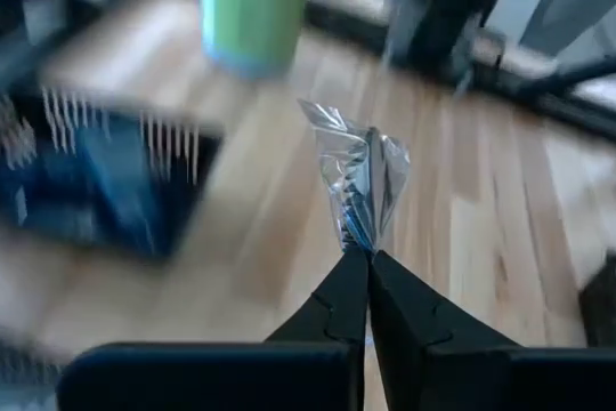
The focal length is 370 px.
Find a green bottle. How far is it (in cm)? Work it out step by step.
Pixel: (251, 27)
Endpoints: (203, 38), (297, 38)
Size in pixels = 297 - 203 = 94 px
True size ~ 10.0 cm
Depth = focal length * true size / size in pixels = 370 * 10.0 / 94 = 39.4 cm
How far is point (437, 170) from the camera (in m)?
0.395
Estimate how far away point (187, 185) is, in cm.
26.8
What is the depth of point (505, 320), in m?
0.308
